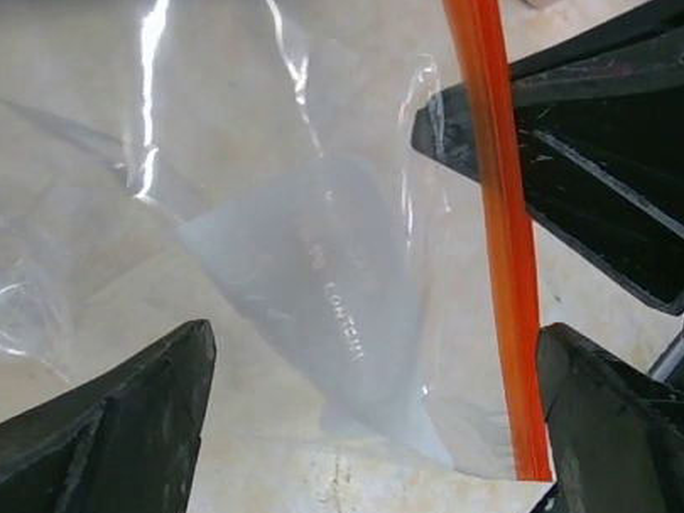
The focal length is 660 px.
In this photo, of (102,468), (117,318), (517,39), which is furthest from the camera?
(517,39)

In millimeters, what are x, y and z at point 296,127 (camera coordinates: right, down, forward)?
(-26, -74, 382)

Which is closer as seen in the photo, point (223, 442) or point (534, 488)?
point (223, 442)

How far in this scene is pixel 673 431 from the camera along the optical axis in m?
0.084

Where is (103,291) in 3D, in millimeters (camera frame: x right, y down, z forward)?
(-112, 16, 317)

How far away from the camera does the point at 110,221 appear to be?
0.325 meters

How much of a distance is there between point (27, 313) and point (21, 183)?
0.061 metres

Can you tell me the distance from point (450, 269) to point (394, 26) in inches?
6.40

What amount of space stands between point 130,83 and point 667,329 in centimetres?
40.2

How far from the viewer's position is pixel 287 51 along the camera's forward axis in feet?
1.279

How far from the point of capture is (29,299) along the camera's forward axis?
0.303 m

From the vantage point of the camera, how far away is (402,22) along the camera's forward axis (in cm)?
43.0

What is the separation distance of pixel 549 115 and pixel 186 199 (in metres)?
0.232

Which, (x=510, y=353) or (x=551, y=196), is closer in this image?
(x=551, y=196)

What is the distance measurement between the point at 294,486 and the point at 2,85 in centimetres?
24.1

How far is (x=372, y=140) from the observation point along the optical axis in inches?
15.77

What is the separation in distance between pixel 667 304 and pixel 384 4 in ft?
1.080

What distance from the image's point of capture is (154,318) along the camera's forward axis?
12.76 inches

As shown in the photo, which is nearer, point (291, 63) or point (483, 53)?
point (483, 53)

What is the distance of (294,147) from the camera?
37.8 cm

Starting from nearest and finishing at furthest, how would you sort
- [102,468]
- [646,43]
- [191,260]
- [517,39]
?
[102,468] → [646,43] → [191,260] → [517,39]

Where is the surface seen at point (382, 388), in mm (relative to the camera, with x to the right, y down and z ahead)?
(23, 74, 366)

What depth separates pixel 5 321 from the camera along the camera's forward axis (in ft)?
0.972
